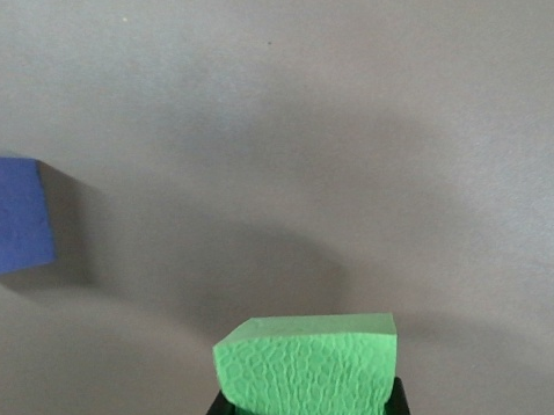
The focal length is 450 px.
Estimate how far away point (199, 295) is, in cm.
25.7
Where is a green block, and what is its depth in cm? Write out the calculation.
Pixel: (306, 381)
Endpoints: (237, 412), (384, 412)
Size in pixels = 384 - 237 = 147 px
Real size ≈ 4.4 cm
Depth = focal length × real size / size in pixels = 450 × 4.4 / 147 = 13.5 cm
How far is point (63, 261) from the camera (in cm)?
26.8
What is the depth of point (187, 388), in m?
0.267
